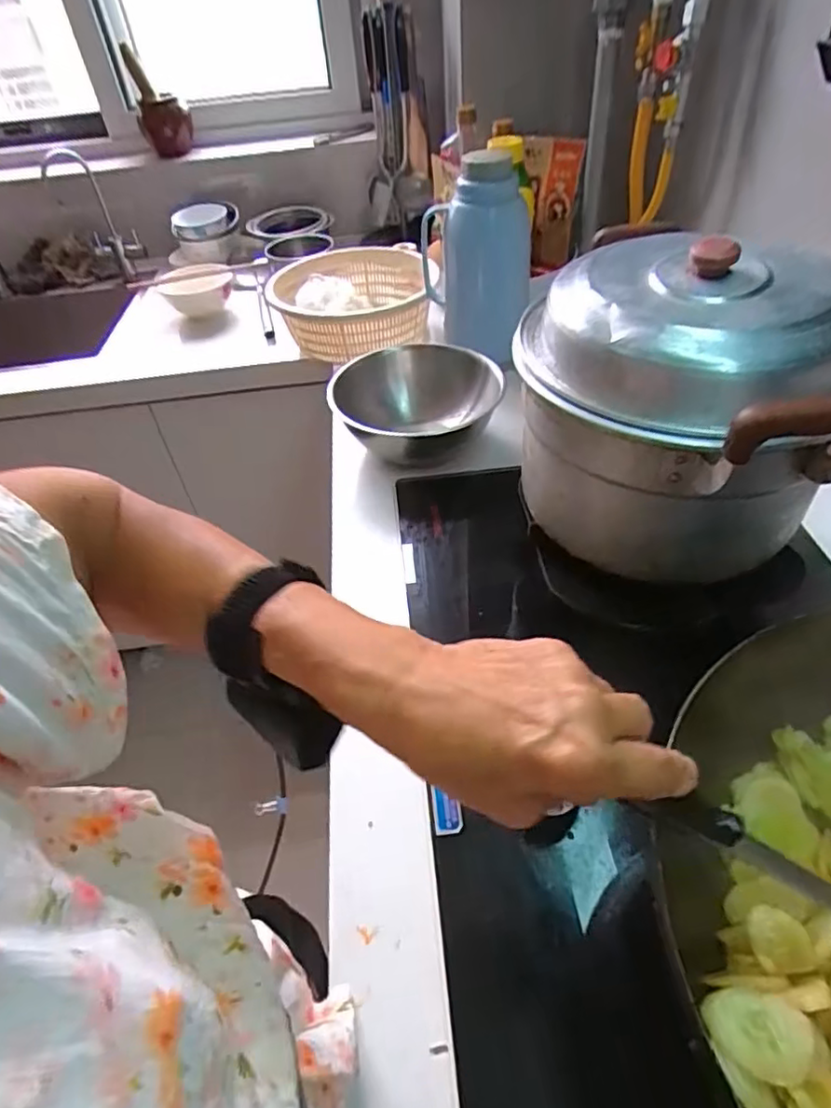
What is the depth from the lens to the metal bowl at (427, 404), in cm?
81.6
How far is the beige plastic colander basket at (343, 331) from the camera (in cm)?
104.6
